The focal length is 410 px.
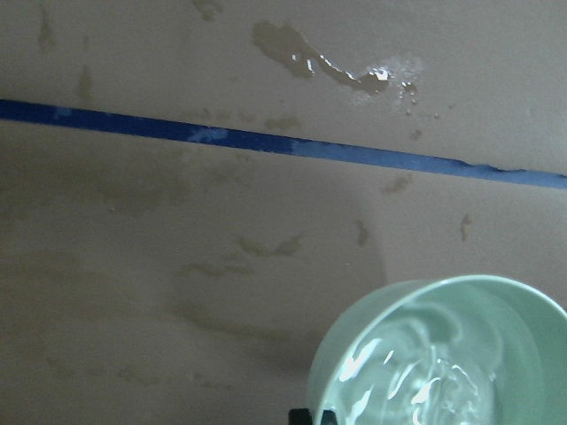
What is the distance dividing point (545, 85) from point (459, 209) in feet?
0.342

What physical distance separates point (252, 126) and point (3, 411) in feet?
0.653

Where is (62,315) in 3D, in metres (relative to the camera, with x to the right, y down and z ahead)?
(-0.115, 0.052, 0.214)

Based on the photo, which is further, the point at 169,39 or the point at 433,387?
the point at 169,39

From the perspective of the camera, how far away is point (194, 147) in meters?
0.225

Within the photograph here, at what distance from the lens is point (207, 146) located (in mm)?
226

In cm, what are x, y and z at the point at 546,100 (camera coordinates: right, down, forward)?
(17.4, -7.6, 27.1)

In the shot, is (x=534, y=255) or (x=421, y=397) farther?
(x=534, y=255)

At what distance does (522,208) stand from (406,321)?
136mm

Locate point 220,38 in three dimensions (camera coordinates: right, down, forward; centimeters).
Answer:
(-3.5, -9.7, 22.6)

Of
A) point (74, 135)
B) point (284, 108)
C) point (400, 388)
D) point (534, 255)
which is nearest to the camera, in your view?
point (400, 388)

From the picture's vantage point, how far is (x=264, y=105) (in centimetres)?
23.2

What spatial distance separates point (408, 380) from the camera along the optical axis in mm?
193

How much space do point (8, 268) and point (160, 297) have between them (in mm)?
77

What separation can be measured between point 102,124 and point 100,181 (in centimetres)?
3.0

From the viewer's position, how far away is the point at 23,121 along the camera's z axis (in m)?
0.207

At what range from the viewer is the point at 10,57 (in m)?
0.205

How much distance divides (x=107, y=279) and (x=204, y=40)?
138 millimetres

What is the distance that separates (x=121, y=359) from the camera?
0.722 ft

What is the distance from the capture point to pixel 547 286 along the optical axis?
276mm

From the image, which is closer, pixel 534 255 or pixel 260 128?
pixel 260 128

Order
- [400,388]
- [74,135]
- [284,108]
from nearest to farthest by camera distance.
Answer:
[400,388] < [74,135] < [284,108]

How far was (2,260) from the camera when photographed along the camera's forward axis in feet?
0.683
